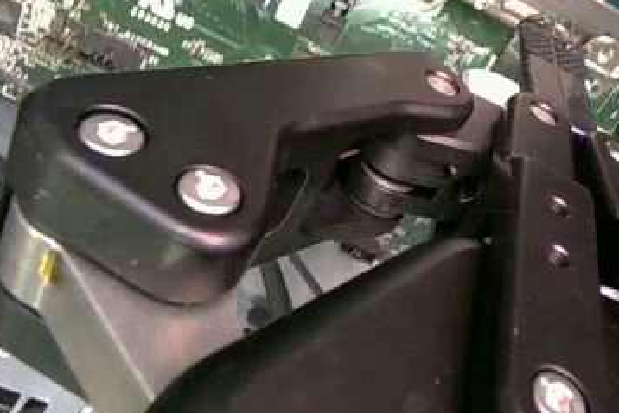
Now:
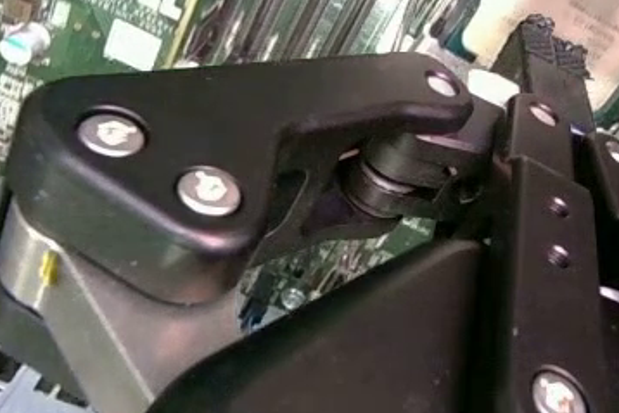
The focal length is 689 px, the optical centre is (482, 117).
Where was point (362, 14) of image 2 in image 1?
out of view
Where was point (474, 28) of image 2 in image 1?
out of view
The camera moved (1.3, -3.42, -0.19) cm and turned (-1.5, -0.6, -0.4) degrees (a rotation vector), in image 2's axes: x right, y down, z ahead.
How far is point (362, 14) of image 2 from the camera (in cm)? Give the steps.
Match in image 1: out of view, so can't triangulate
Depth by eye: about 17.6 cm
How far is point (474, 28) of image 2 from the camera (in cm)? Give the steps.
Match in image 1: out of view, so can't triangulate
Depth by eye: about 17.2 cm
